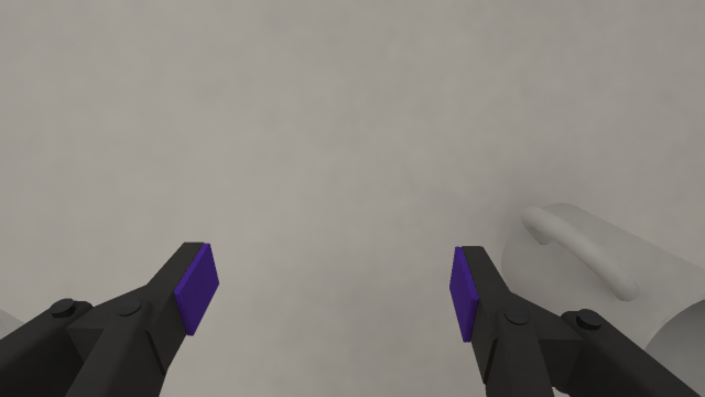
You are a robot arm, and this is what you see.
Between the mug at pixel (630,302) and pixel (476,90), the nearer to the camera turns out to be the mug at pixel (630,302).
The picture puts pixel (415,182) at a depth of 22 cm.
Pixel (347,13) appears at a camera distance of 18 cm.
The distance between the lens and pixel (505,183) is 23 cm.
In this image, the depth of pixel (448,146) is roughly 21 cm.
